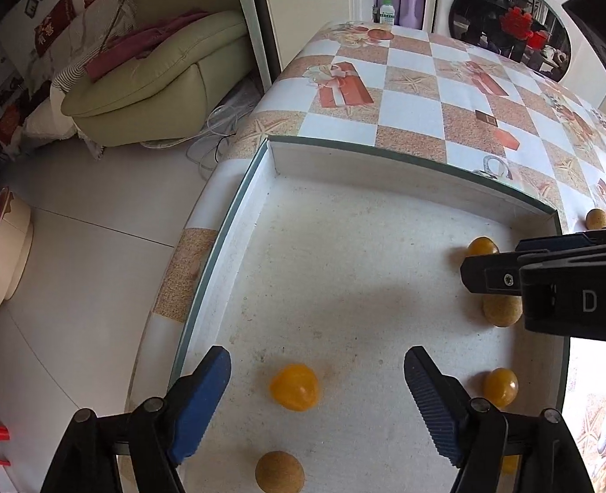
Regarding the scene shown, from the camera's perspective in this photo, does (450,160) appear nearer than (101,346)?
Yes

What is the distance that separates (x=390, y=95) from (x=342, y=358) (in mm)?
251

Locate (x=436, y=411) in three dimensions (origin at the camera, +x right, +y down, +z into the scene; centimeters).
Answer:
(4.4, 5.4, 7.0)

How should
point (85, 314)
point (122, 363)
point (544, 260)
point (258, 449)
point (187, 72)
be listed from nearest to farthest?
point (544, 260) → point (258, 449) → point (187, 72) → point (122, 363) → point (85, 314)

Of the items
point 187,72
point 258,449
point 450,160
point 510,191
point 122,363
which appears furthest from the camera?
point 122,363

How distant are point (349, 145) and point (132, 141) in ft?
4.157

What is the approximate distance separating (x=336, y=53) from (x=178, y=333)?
35.4 cm

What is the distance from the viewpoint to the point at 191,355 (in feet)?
0.414

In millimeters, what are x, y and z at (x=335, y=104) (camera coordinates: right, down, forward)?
(29, -137, 236)

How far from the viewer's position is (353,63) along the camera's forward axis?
0.274m

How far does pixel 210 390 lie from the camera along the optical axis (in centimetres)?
8.8

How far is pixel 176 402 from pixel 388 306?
0.392 feet

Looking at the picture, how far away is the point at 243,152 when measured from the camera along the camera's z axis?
216 mm

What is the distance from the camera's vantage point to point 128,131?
959 mm

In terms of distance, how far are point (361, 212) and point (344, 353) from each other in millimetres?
91

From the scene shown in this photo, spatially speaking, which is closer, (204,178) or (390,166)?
(390,166)

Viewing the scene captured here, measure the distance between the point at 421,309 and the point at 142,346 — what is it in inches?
7.31

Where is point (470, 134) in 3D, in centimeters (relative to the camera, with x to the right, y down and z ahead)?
(15.6, -11.2, 21.0)

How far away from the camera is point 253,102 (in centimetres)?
118.1

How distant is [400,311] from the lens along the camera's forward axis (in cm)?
14.5

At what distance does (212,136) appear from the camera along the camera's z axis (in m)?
1.118

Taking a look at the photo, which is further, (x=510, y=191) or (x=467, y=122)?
(x=467, y=122)

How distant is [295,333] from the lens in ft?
0.482
